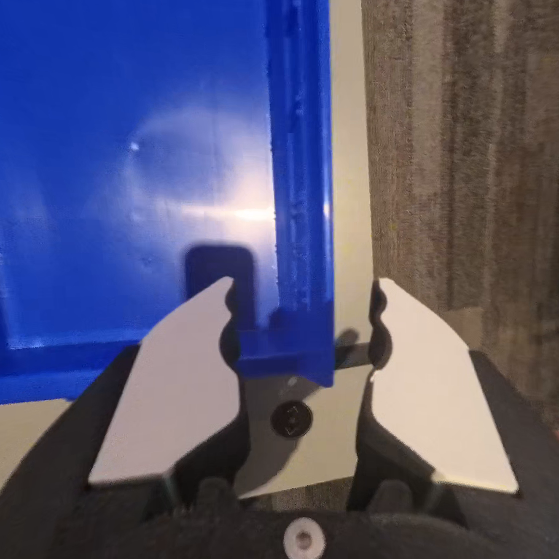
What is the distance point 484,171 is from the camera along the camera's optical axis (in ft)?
3.373

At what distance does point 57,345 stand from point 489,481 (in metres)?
0.269

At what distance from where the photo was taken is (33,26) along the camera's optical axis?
22.6 centimetres

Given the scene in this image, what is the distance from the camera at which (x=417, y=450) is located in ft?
0.200

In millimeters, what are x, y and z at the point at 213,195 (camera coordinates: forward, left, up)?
(245, 43, 56)

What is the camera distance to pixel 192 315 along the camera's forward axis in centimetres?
10.4

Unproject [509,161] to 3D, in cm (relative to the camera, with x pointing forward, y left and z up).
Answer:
(103.2, -72.2, 36.0)

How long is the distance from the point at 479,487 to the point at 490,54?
1297 millimetres

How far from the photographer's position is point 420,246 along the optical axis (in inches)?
40.86

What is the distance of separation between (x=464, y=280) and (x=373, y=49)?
28.50 inches

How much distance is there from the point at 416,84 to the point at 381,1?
0.224m

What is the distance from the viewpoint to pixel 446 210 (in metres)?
1.032

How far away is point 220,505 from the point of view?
0.054 metres

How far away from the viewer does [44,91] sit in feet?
0.754

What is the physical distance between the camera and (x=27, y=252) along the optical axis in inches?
9.37

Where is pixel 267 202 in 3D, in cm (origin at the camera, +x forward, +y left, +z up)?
(24.9, 0.7, 5.3)

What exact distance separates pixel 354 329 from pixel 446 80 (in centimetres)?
103.5

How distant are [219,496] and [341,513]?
2.1cm
